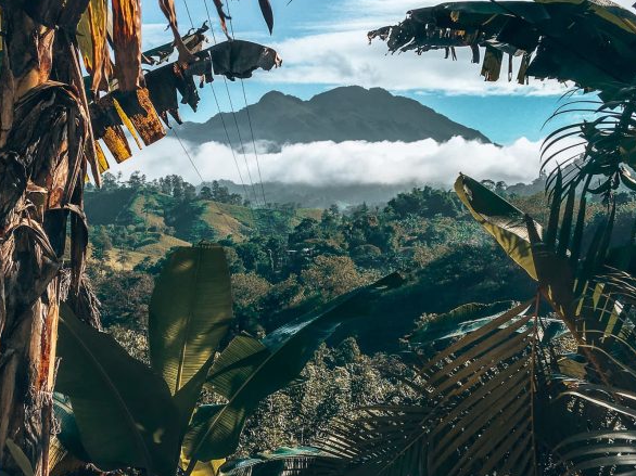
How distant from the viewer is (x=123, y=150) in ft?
18.2

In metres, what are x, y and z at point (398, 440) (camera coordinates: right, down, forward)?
(0.36, 0.91, 3.12)

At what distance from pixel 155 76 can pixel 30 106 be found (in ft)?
10.4

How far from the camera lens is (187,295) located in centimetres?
338

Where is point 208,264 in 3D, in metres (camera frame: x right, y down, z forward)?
(-0.52, 0.13, 3.35)

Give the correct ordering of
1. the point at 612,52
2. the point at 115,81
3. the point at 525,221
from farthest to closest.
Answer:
the point at 612,52 > the point at 115,81 > the point at 525,221

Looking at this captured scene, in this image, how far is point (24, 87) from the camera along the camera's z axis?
2.60 m

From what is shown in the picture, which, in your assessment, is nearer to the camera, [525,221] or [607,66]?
[525,221]

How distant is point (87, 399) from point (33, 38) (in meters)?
1.55

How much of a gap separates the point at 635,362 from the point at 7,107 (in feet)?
8.43

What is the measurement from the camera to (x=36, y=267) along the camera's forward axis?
2.50 meters

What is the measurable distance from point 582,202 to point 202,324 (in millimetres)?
1884

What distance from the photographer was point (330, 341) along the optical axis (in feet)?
72.5

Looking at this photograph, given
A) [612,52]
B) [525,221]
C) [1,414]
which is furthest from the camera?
[612,52]

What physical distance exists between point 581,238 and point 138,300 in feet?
92.0

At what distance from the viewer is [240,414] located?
139 inches

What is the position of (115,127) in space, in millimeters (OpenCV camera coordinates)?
(-1591, -867, 5562)

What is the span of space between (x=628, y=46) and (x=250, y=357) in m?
3.34

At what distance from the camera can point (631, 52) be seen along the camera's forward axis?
479cm

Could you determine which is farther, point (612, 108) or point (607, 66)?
point (607, 66)

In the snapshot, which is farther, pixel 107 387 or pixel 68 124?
pixel 107 387

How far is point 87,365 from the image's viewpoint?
3.10 metres

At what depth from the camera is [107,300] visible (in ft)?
97.2
